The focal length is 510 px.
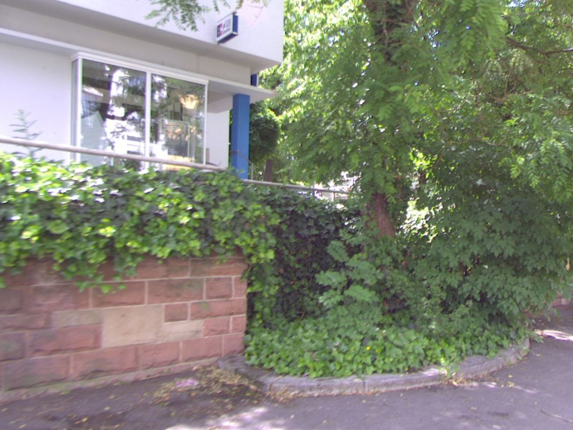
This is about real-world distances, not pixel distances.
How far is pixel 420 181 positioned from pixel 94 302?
12.1 ft

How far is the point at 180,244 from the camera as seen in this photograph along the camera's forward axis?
13.8ft

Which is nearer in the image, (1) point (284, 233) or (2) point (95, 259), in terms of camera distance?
(2) point (95, 259)

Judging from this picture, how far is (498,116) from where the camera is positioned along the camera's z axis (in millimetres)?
5365

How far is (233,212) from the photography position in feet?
15.0

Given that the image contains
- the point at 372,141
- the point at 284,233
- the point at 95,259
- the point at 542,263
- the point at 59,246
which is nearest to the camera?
the point at 59,246

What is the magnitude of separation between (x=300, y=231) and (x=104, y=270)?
2656 mm

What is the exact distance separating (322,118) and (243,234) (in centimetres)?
122

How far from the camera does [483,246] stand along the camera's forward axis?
486 cm

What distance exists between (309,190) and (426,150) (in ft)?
6.13

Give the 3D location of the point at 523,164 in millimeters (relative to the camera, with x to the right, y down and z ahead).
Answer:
(1881, -386, 3853)

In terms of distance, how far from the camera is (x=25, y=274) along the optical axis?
12.6 ft

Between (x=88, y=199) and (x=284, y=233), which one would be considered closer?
(x=88, y=199)

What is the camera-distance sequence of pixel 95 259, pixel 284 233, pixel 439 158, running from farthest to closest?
pixel 284 233, pixel 439 158, pixel 95 259

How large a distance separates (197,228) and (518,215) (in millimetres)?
3073

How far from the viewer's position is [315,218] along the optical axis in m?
6.42

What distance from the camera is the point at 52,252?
3683mm

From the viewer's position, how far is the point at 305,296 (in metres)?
5.94

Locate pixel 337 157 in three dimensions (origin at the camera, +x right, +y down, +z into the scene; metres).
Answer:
(0.47, -0.51, 4.60)

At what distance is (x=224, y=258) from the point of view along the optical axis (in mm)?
4537

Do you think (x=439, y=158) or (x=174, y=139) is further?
(x=174, y=139)

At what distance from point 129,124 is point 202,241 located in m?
9.58

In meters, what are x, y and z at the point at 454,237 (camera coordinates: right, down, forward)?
(1.76, 0.22, 5.14)
